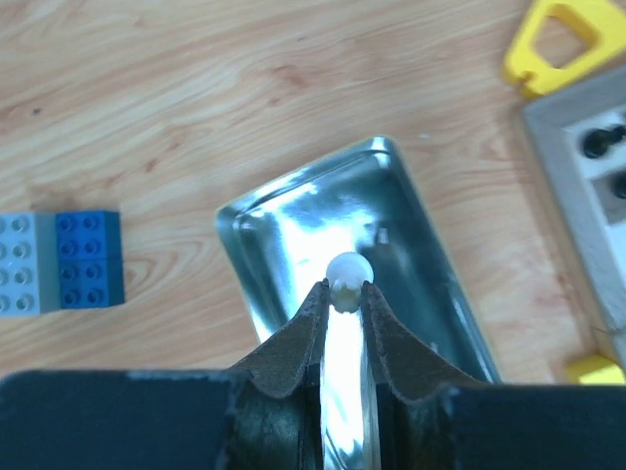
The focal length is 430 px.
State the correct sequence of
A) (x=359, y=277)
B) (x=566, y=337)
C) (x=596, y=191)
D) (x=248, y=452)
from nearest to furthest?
(x=248, y=452), (x=359, y=277), (x=596, y=191), (x=566, y=337)

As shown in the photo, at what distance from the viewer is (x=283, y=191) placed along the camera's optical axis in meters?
0.290

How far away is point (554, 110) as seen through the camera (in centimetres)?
24.1

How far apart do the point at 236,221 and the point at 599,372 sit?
242 mm

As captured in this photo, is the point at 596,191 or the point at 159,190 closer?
the point at 596,191

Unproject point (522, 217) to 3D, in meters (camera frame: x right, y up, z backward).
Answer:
(0.135, 0.012, -0.266)

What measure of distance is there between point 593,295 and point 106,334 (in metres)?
0.318

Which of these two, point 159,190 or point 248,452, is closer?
point 248,452

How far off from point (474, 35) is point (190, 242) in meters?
0.234

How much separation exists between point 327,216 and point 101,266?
15.1cm

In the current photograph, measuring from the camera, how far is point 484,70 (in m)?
0.272

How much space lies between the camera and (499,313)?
268 mm

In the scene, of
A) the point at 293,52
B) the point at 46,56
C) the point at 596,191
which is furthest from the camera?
the point at 46,56

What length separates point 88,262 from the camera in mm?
293

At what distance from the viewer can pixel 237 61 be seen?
0.299 meters

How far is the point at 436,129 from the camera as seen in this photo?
277mm

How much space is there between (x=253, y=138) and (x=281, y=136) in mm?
19

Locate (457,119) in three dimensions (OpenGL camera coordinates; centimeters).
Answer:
(9.4, 7.5, -27.4)

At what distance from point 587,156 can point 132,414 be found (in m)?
0.273

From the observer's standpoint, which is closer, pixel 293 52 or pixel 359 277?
pixel 359 277

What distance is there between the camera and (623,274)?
0.762ft

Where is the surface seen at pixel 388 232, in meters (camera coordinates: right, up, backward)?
(0.050, 0.002, -0.279)

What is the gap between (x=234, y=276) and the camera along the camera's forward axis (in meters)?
0.297
